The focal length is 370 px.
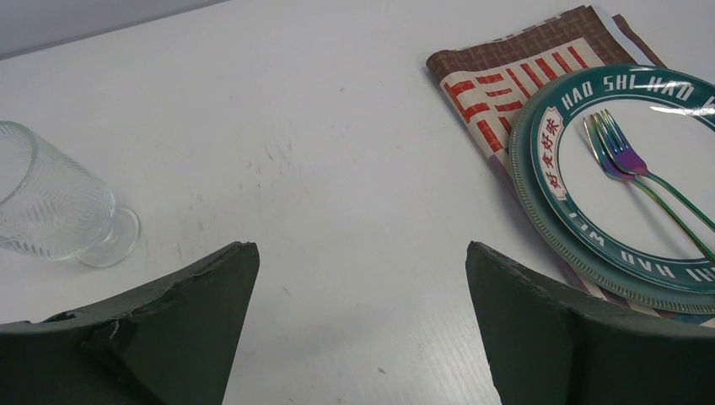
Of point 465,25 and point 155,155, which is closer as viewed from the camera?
point 155,155

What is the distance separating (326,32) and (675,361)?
1.357ft

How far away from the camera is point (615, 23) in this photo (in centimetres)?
37.1

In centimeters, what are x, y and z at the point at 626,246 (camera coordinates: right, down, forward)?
(19.1, 3.0, 26.3)

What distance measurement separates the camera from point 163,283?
3.81 inches

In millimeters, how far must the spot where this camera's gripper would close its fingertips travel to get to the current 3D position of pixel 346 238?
149

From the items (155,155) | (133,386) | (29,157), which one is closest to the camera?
(133,386)

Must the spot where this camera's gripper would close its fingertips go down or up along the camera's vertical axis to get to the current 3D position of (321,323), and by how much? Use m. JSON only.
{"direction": "down", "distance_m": 0.069}

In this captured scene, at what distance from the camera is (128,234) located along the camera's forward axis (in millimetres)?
305

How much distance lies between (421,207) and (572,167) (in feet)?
0.416

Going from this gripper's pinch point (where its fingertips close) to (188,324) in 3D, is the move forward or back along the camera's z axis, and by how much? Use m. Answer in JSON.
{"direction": "back", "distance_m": 0.055}

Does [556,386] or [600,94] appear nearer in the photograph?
[556,386]

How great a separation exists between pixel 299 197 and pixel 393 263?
3.86 inches

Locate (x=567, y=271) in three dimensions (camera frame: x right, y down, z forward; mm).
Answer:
(153, 49, 270)

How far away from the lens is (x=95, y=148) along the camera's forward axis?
0.347 meters

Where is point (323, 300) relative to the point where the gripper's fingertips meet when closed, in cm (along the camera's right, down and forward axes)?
(-2.8, 5.4, 12.9)

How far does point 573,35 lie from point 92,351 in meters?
0.451

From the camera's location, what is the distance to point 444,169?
319 mm

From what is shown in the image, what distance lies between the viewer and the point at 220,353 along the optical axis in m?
0.115

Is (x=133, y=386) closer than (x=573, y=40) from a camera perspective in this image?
Yes

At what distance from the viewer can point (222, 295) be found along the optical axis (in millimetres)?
115

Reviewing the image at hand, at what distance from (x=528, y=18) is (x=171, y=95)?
1.261 ft

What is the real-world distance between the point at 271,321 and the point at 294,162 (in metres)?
0.138

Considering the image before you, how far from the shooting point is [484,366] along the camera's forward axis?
254mm

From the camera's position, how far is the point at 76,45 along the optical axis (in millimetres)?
407

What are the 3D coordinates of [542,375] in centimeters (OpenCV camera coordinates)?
(4.3, 4.0, 8.6)

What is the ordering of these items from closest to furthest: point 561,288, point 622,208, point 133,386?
point 133,386 < point 561,288 < point 622,208
